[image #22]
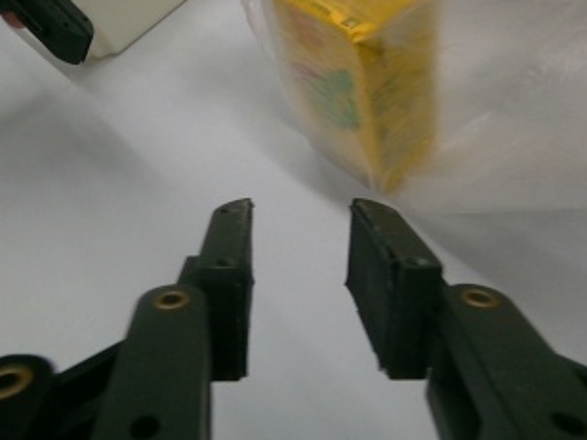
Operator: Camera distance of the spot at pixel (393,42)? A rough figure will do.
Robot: 165 millimeters
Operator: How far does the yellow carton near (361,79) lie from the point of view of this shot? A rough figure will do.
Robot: 172 millimeters
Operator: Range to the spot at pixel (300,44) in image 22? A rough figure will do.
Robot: 195 millimeters
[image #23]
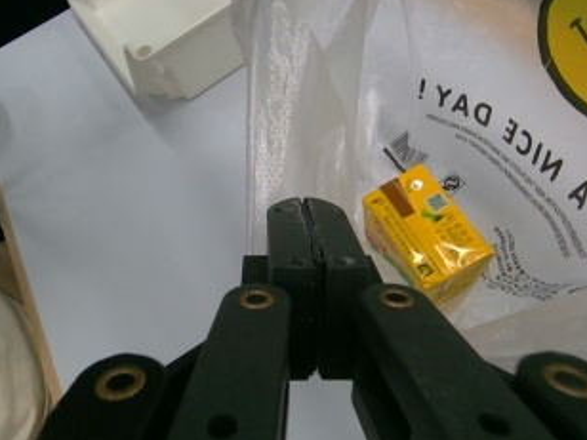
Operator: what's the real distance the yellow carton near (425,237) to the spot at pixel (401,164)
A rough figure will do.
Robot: 150 millimeters
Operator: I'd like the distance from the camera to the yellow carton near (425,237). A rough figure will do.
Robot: 215 millimeters
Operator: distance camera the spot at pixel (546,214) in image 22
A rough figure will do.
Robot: 209 millimeters
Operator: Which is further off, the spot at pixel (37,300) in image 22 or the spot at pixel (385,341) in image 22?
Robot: The spot at pixel (37,300) in image 22
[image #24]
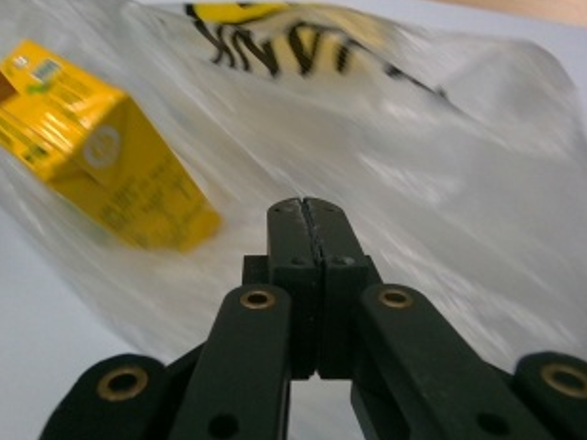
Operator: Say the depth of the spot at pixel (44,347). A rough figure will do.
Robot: 216 millimeters
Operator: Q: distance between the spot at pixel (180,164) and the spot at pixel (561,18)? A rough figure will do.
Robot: 261 millimeters
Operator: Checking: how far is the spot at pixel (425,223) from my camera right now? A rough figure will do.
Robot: 211 millimeters
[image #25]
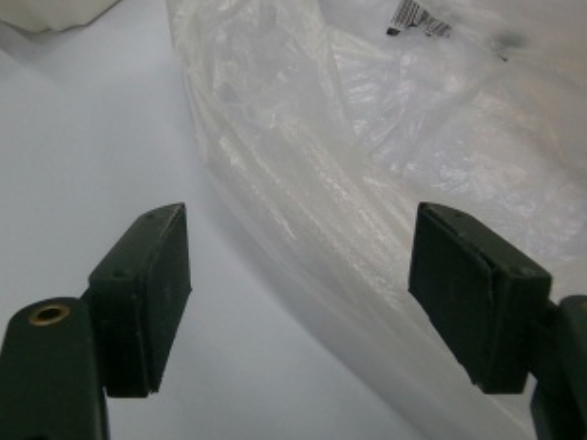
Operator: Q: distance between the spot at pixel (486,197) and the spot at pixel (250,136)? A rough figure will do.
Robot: 102 millimeters
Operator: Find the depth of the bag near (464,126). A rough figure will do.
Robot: 193 millimeters
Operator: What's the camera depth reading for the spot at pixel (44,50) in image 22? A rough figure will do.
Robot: 454 millimeters
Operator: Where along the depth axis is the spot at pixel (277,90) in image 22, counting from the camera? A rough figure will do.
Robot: 315 millimeters
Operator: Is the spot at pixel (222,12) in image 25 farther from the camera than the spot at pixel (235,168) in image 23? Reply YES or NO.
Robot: NO
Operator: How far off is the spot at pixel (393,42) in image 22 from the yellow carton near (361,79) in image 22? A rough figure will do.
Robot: 18 millimeters
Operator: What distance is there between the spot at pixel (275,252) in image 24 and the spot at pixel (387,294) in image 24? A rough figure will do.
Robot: 24 millimeters
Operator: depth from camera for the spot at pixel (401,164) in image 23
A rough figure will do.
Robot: 352 millimeters
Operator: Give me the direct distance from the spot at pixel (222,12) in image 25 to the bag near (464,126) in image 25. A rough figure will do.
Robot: 125 millimeters
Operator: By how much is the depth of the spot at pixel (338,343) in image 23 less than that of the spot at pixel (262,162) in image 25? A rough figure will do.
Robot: 92 millimeters
